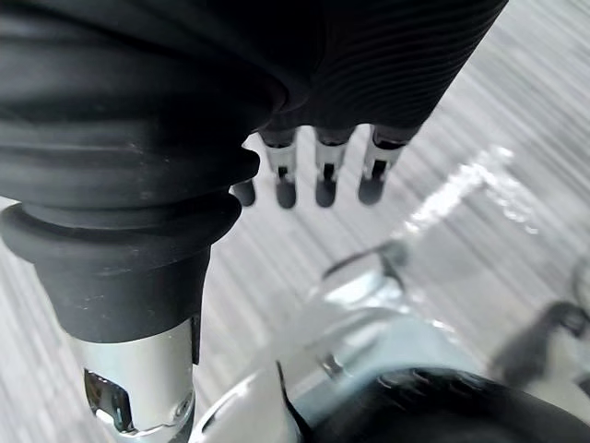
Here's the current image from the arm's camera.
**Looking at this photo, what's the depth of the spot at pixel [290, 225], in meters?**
Around 0.608 meters

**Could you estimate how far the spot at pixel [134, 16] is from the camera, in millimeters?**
Around 37 millimeters

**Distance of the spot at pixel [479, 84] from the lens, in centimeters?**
Around 53.3 centimeters

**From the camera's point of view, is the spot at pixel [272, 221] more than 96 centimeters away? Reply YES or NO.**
NO

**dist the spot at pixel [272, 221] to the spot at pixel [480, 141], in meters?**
Around 0.437 meters

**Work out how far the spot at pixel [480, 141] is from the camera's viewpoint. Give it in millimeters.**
Around 531 millimeters

